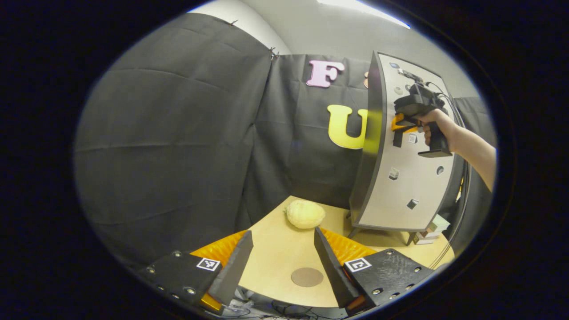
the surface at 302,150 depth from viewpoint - 945 millimetres
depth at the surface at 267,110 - 997 millimetres
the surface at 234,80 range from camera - 762 millimetres
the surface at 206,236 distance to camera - 780 millimetres
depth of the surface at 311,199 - 983 millimetres
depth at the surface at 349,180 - 859 millimetres
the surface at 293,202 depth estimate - 694 millimetres
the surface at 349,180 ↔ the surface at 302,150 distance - 394 millimetres
